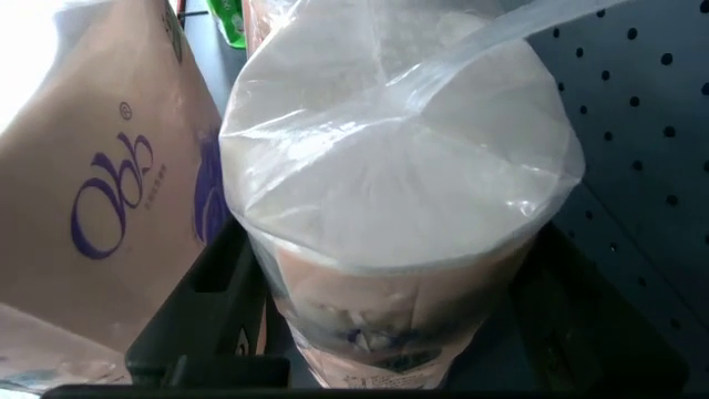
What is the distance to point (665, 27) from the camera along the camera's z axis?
7.57 inches

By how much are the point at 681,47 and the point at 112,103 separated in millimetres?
259

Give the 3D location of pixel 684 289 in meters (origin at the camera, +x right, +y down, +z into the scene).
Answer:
(0.177, 0.048, 0.192)

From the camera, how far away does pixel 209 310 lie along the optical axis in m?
0.075

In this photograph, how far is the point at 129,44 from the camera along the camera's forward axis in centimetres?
11.0

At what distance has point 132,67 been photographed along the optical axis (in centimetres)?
11.0

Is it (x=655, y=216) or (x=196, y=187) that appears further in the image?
(x=655, y=216)

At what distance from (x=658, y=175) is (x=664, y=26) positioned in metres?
0.081

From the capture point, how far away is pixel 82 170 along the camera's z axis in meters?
0.088

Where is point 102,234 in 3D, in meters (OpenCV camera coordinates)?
(-0.068, 0.009, 0.095)

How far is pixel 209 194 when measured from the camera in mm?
159

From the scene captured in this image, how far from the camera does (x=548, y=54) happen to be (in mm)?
256

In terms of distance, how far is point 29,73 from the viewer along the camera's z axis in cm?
8.1

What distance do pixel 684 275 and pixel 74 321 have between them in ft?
0.879

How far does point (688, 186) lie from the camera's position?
0.184m

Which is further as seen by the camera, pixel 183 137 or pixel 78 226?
pixel 183 137

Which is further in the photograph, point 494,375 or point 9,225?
point 494,375

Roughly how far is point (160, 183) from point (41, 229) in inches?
1.70

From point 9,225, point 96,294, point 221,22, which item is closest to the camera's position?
point 9,225

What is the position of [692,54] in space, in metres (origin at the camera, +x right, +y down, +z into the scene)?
(0.172, -0.074, 0.182)

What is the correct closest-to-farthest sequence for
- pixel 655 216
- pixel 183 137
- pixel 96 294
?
pixel 96 294, pixel 183 137, pixel 655 216

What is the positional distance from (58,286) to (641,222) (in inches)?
10.55

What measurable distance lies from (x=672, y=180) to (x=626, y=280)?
6.8 centimetres
